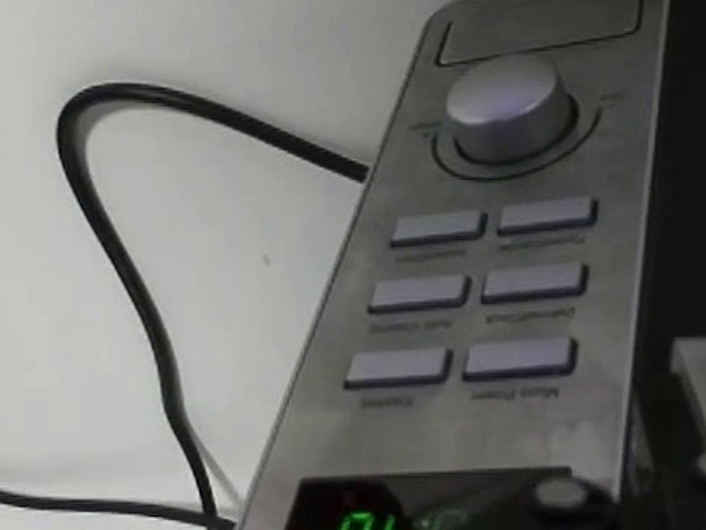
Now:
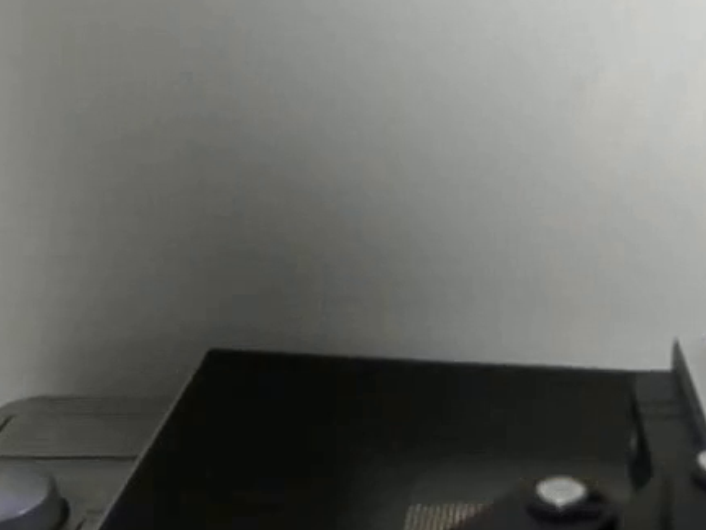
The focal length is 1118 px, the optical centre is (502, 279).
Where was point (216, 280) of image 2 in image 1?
out of view
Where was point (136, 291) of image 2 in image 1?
out of view
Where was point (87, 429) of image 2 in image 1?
[556, 13]
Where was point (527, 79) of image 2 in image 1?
out of view
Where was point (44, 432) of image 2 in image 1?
[503, 27]
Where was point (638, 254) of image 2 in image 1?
out of view
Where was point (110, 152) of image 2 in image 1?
out of view
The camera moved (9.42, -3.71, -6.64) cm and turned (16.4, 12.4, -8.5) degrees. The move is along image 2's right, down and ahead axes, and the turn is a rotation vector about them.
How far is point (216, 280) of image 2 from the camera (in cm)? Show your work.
Same point in image 1: out of view, so can't triangulate
Estimated depth ≈ 40.5 cm
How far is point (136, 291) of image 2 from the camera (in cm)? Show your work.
Same point in image 1: out of view, so can't triangulate
Estimated depth ≈ 40.9 cm
